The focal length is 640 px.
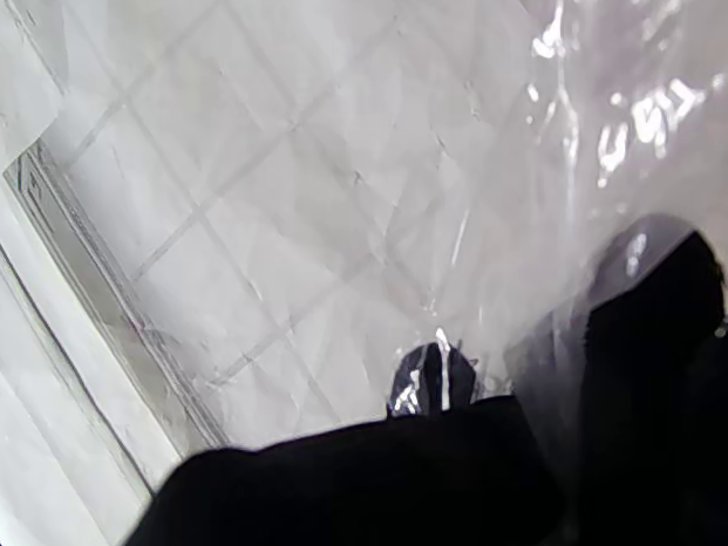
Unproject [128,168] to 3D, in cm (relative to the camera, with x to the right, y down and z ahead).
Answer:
(-18.7, -8.3, 57.4)

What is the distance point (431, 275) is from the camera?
0.460 meters

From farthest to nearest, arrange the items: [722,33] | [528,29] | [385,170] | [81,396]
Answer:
[81,396], [385,170], [528,29], [722,33]

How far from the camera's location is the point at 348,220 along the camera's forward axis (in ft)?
1.596

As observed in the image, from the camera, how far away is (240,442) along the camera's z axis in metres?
0.536

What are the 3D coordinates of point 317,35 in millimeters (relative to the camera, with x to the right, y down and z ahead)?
(-30, -171, 494)

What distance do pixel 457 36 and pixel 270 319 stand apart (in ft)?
0.821

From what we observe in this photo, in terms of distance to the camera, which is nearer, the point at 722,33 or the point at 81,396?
the point at 722,33

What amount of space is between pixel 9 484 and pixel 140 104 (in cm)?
37.4

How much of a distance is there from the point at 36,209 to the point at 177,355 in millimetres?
186

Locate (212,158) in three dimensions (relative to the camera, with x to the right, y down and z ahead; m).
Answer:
(-0.114, -0.087, 0.538)

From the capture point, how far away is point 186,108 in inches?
21.58

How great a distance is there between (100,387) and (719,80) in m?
0.536

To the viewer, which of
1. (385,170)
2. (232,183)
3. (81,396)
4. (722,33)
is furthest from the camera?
(81,396)

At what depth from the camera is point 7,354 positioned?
641 mm

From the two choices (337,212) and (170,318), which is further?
(170,318)

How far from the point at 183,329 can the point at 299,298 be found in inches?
4.40

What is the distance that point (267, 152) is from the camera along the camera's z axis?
51.6 cm

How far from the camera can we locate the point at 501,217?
434 mm

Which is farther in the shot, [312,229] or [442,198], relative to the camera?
[312,229]

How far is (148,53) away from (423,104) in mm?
241

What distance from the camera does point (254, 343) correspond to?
0.526 metres

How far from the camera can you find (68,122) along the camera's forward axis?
59.9cm
